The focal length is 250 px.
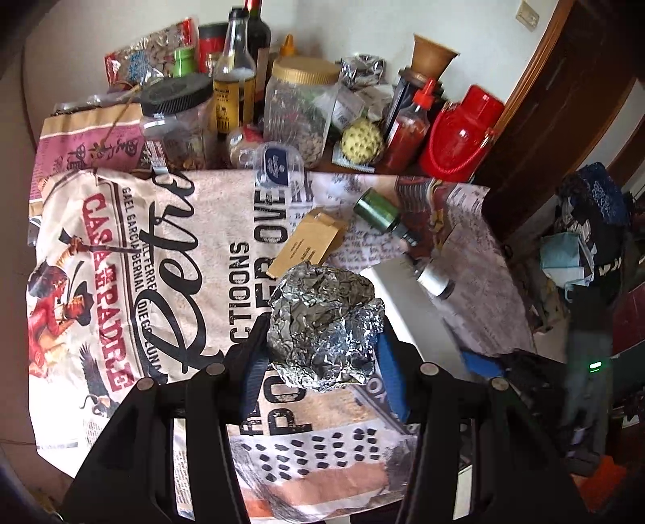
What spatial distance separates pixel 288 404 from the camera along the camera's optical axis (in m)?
0.199

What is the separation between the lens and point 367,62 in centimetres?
42.9

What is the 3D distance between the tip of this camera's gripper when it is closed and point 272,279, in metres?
0.139

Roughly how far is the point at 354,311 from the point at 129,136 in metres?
0.393

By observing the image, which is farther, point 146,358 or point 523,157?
point 523,157

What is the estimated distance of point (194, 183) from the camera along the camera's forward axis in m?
0.273

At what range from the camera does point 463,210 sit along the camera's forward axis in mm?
386

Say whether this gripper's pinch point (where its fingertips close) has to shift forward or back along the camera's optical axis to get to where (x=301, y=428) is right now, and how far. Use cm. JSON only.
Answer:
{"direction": "forward", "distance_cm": 5.9}

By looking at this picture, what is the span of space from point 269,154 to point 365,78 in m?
0.362

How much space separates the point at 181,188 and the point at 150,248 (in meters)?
0.086

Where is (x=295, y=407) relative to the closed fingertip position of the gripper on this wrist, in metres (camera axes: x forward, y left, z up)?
(0.068, 0.025, -0.101)

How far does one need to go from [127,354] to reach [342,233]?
27.9 centimetres

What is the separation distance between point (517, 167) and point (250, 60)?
5.434ft

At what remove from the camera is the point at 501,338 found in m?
0.269

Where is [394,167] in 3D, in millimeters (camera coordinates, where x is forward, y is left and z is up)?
(399, -125, 161)

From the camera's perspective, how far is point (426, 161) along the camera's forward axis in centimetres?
36.3

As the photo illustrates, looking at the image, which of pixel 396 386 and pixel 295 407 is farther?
pixel 295 407

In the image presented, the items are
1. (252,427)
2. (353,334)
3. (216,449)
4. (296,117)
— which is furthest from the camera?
(296,117)

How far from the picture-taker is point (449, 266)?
1.028 feet

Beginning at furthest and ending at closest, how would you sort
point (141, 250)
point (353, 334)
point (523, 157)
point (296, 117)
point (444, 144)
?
point (523, 157), point (444, 144), point (296, 117), point (141, 250), point (353, 334)

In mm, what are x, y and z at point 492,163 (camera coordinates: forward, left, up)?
(1331, -1176, 675)

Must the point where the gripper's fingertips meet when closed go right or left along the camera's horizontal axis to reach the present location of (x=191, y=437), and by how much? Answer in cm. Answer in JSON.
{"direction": "left", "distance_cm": 3.2}

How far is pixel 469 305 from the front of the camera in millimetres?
287

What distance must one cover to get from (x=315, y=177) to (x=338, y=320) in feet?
0.943

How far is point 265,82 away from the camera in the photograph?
32.9cm

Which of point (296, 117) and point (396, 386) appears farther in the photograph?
point (296, 117)

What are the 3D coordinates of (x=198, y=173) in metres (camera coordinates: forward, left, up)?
(0.268, 0.154, 0.107)
